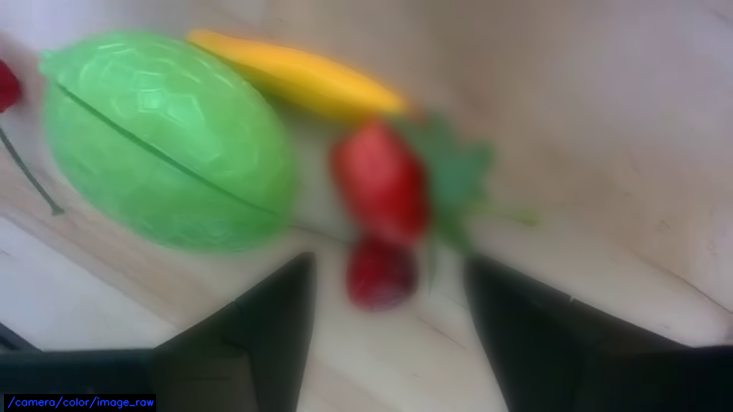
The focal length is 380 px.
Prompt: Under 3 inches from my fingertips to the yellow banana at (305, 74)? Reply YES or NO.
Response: YES

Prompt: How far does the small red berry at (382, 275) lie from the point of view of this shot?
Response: about 3.9 inches

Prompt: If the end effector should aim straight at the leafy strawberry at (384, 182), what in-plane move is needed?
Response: 0.2 inches to the left and 1.2 inches up

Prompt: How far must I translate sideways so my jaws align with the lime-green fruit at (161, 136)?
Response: 2.1 inches to the left

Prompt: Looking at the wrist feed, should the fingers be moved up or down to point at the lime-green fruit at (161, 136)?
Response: up

